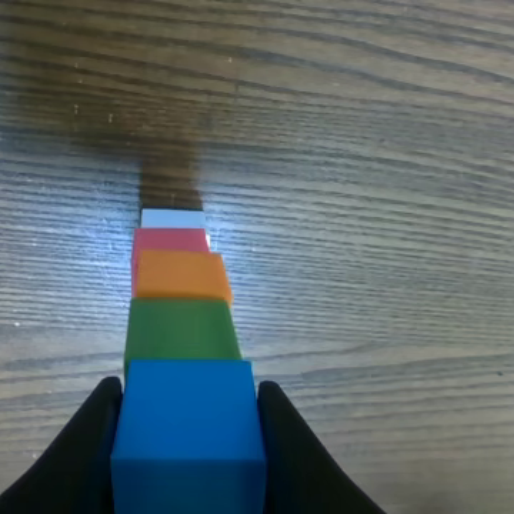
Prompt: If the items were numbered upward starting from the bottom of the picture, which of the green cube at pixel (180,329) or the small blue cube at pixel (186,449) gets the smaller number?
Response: The small blue cube.

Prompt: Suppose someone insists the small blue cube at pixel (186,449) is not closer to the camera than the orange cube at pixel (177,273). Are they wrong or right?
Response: Wrong.

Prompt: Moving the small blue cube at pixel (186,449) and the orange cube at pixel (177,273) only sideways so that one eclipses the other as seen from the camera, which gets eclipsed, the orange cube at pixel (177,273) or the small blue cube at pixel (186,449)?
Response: The orange cube.

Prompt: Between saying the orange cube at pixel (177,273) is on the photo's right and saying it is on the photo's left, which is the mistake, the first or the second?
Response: The first.

